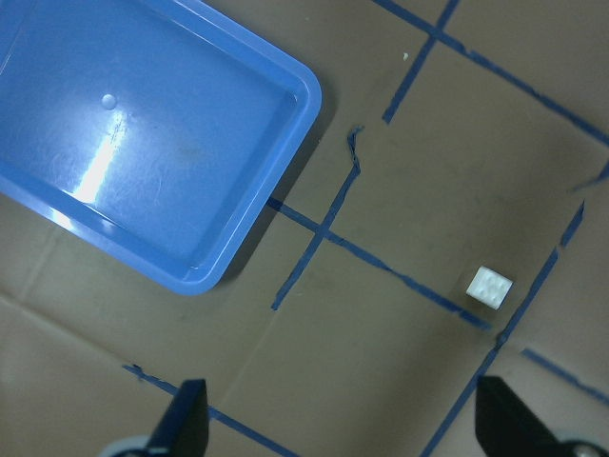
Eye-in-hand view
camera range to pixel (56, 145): 467 millimetres
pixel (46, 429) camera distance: 497 millimetres
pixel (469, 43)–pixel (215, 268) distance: 355 millimetres
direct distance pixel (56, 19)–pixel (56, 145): 130 millimetres
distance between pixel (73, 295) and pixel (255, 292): 201 millimetres
